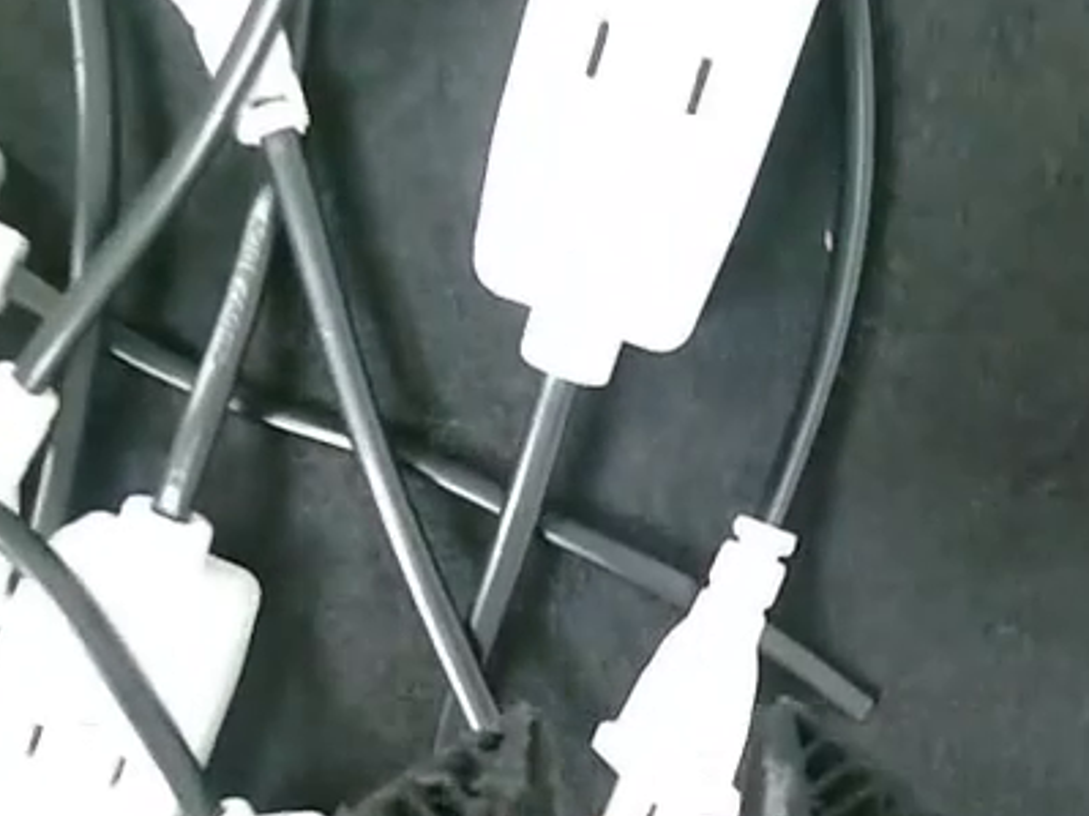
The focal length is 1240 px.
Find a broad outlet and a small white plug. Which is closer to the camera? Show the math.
Broad outlet: pixel (640, 132), depth ≈ 13.9 cm
Small white plug: pixel (694, 719), depth ≈ 16.1 cm
Depths: 13.9 < 16.1
Closer: broad outlet
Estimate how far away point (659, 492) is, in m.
0.171
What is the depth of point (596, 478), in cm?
17.1
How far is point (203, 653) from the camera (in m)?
0.170
